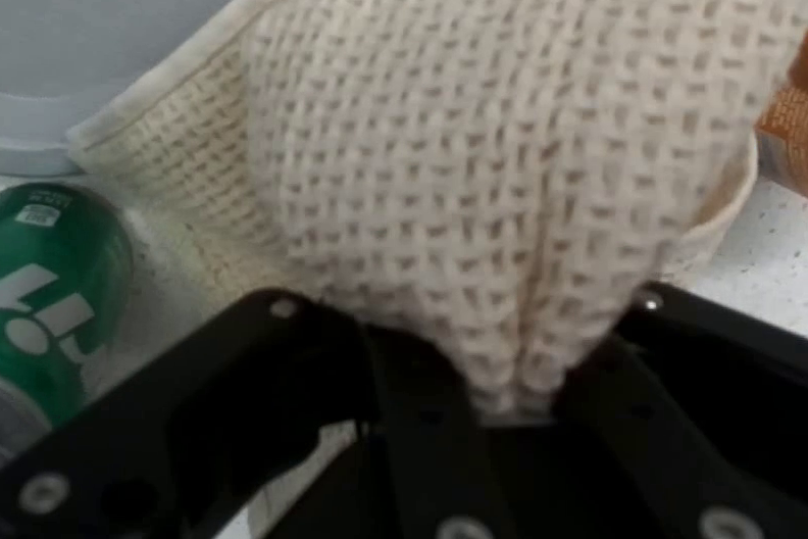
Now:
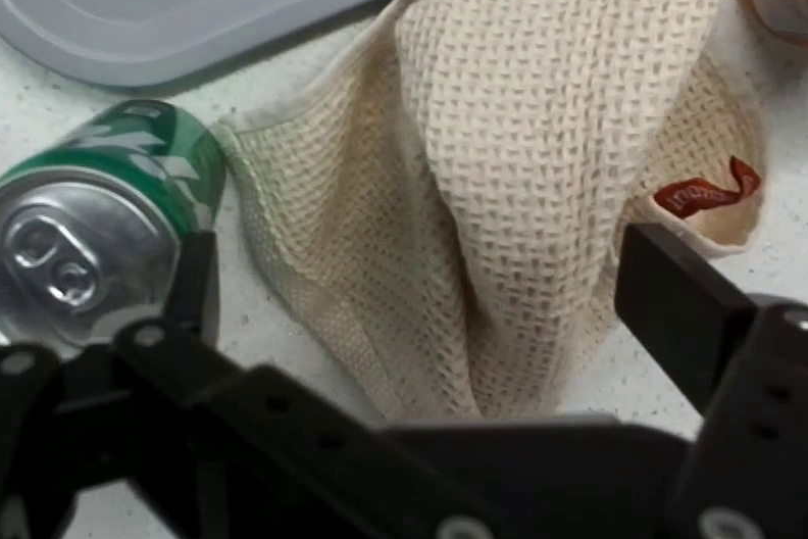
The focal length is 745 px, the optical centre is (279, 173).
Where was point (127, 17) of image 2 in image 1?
[27, 93]
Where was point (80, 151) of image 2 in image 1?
out of view
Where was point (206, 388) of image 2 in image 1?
on the gripper
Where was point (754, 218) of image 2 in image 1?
hidden
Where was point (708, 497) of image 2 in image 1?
on the gripper
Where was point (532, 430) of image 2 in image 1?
on the gripper
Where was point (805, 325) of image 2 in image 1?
on the gripper
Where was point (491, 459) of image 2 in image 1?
on the gripper
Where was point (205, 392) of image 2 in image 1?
on the gripper
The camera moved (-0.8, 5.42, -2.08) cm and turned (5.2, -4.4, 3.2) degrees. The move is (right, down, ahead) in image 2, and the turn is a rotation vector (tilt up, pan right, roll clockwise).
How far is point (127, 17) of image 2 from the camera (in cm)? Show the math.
Same point in image 1: (27, 93)
Lens distortion: small
Without the rotation = (27, 93) rotated by (-5.2, 4.4, -3.2) degrees = (88, 174)
Disparity in y = 174 - 17 = 157 px
Pixels from centre = 174 - 173 = 1 px
Depth = (focal length × move down - pixels from centre × move ahead) / disparity = (745 × 5.42 - 1 × (-2.08)) / 157 = (4037.9 - (-2.08)) / 157 = 4039.98 / 157 = 25.7 cm
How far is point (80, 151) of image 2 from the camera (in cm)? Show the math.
Same point in image 1: out of view, so can't triangulate
Estimated depth ≈ 17.6 cm
